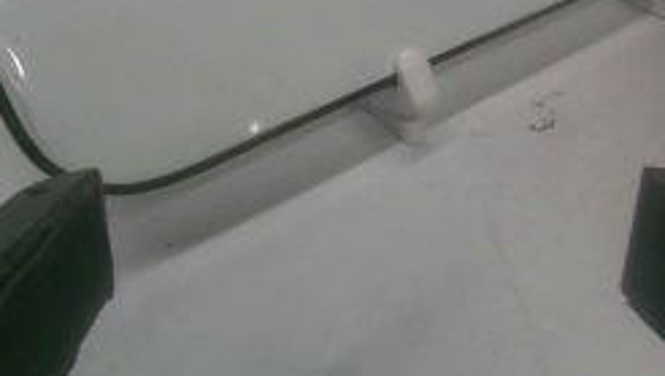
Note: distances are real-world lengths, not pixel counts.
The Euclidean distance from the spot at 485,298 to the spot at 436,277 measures 0.6 in.
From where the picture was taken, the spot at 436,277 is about 7.3 in away.
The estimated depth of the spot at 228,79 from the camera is 6.8 in.
